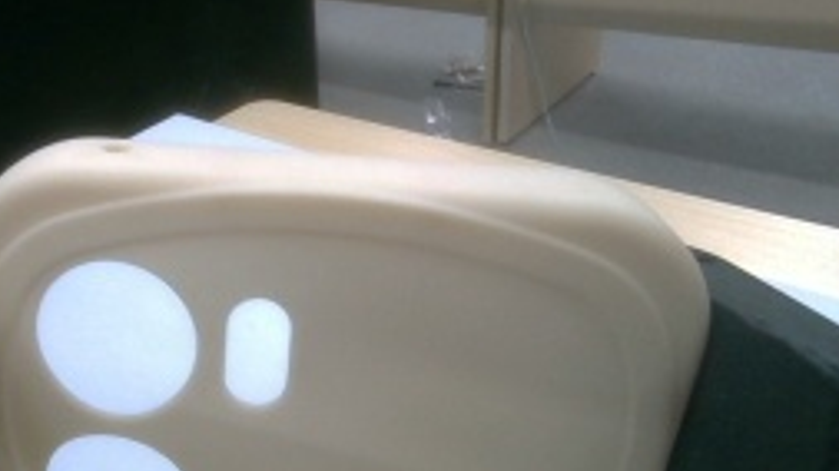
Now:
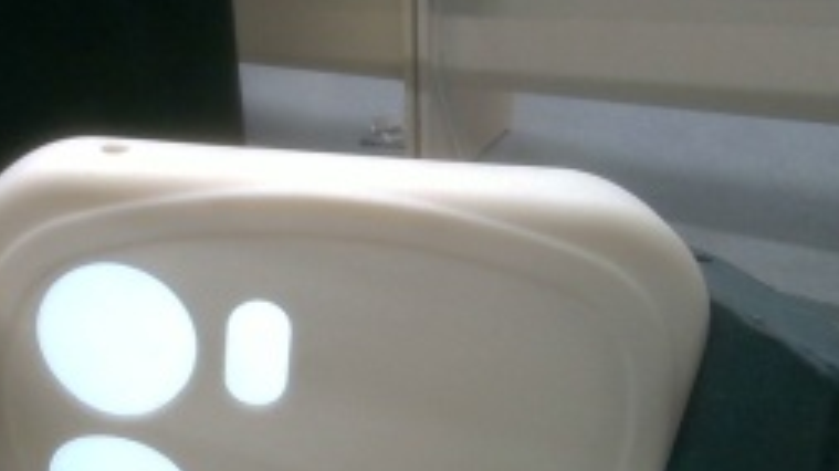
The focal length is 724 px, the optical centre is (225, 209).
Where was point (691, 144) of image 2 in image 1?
[801, 91]
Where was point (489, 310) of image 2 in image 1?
moved
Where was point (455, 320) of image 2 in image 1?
moved
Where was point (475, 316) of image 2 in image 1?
moved
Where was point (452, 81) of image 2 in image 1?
[540, 17]
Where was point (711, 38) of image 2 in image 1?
out of view
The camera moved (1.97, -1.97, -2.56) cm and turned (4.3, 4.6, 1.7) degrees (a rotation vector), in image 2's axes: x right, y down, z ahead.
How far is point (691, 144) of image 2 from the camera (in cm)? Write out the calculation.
Same point in image 1: (801, 91)
Lens distortion: small
Corrected for the turn = (801, 91) rotated by (-4.3, -4.6, -1.7) degrees = (704, 136)
Parallax in x = 704 - 691 = 13 px
Pixels from centre = 704 - 225 = 479 px
Depth = (focal length * move right - pixels from centre * move ahead) / parallax = (724 * 1.97 - 479 * (-2.56)) / 13 = (1426.28 - (-1226.24)) / 13 = 2652.52 / 13 = 204.0 cm
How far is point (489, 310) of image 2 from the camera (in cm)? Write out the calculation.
Same point in image 1: it moved, so can't triangulate
Estimated depth: about 7.3 cm
